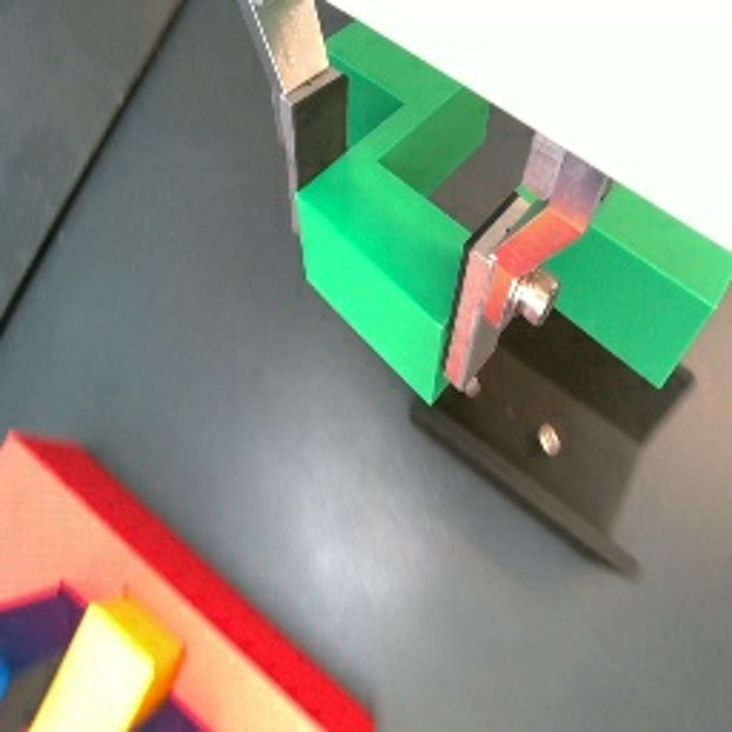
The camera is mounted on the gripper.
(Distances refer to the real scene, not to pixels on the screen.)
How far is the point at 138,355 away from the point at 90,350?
37 mm
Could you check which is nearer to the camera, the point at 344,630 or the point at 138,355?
the point at 344,630
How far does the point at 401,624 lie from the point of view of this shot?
258 mm
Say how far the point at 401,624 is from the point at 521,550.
77 mm
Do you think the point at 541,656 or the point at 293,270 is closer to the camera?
the point at 541,656
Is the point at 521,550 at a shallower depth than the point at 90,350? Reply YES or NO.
YES
